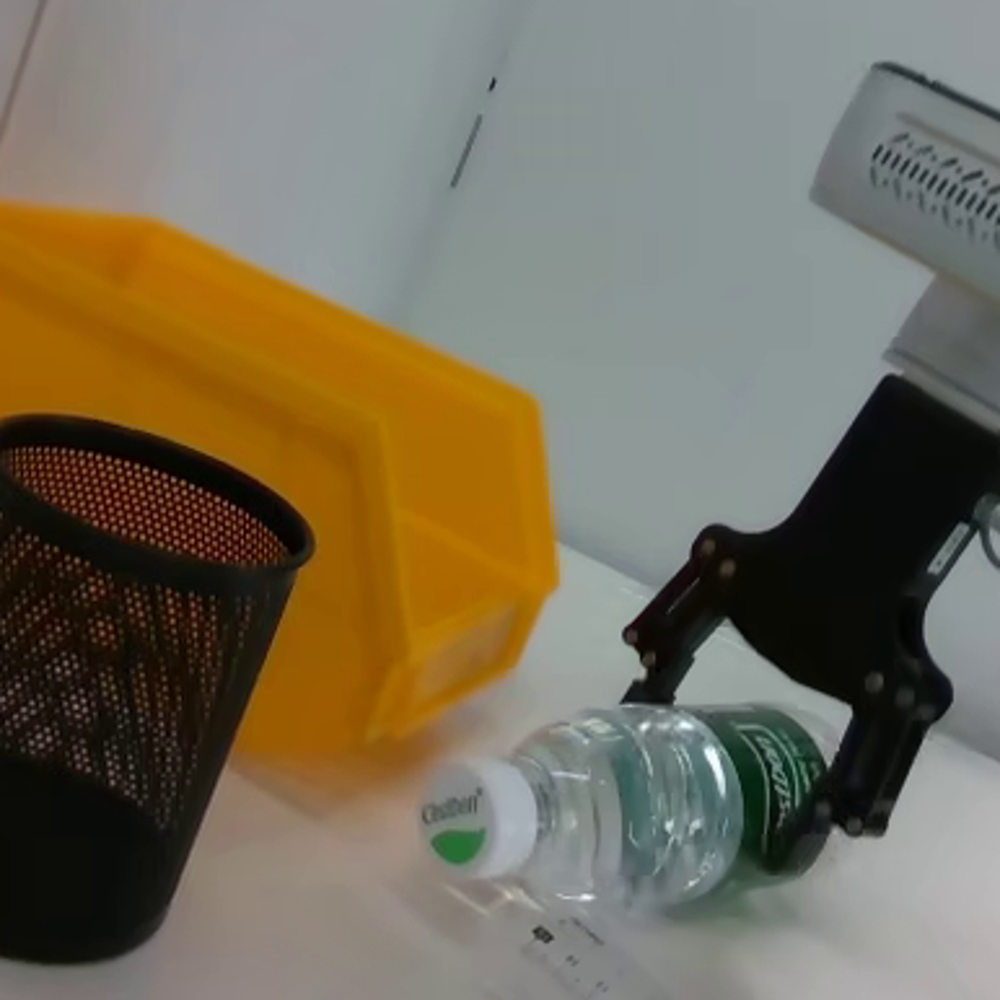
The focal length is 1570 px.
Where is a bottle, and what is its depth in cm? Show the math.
Location: (636, 806)
Edges: (626, 705), (626, 908)
Size in pixels = 908 - 705 = 203 px
Real size ≈ 6.0 cm
Distance from the camera = focal length · real size / size in pixels = 1570 · 6.0 / 203 = 46.4 cm
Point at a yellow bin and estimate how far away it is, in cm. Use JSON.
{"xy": [47, 312], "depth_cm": 50.3}
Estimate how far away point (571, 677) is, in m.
0.682
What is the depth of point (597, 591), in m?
0.825
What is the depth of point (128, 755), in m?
0.360
